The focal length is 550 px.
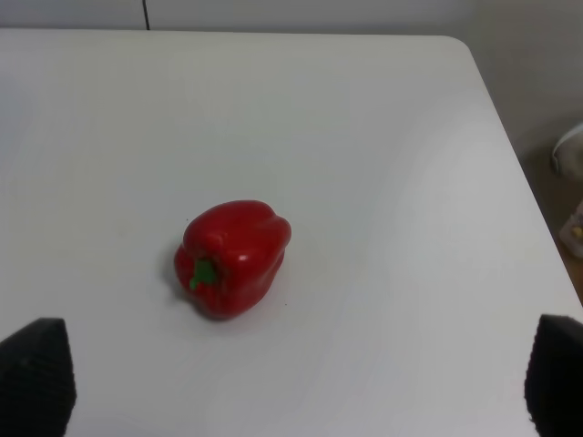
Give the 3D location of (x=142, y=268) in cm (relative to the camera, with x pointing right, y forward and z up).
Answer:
(-11.7, 43.9, -3.7)

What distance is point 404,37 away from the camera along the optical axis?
683 mm

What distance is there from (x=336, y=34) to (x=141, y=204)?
1.147 ft

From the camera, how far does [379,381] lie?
393mm

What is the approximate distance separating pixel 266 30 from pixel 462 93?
243 millimetres

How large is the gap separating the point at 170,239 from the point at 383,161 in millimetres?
221

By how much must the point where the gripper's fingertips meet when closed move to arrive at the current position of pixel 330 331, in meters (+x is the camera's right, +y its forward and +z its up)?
(0.026, 0.296, -0.053)

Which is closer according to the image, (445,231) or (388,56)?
(445,231)

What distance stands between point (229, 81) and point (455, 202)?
276 mm

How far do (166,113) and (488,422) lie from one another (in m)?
0.405

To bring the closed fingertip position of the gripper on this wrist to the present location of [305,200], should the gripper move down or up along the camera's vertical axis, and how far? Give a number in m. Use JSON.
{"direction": "up", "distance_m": 0.050}

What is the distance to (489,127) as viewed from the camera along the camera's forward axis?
583mm

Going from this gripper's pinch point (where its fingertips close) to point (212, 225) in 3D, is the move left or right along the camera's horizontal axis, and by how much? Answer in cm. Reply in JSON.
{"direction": "left", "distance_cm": 5.9}

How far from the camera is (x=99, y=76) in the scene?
59.2 cm

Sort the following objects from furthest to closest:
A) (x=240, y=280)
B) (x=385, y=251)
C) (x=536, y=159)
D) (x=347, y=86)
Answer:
(x=536, y=159) → (x=347, y=86) → (x=385, y=251) → (x=240, y=280)

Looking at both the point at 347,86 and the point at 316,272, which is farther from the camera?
the point at 347,86

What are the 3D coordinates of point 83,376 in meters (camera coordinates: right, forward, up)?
(-0.141, 0.380, -0.106)

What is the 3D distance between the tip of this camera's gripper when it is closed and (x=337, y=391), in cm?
28.2

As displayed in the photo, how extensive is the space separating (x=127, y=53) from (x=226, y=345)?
1.251 ft

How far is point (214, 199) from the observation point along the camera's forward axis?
492 mm

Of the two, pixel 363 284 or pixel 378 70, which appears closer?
pixel 363 284

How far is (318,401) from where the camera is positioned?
380 mm

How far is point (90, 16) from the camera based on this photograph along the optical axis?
0.631 meters

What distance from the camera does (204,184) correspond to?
0.503 meters

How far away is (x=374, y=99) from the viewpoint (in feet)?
1.972

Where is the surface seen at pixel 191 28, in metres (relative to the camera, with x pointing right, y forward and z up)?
(-0.116, 0.655, 0.229)

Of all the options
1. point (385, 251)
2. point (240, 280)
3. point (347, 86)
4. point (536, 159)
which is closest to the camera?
point (240, 280)
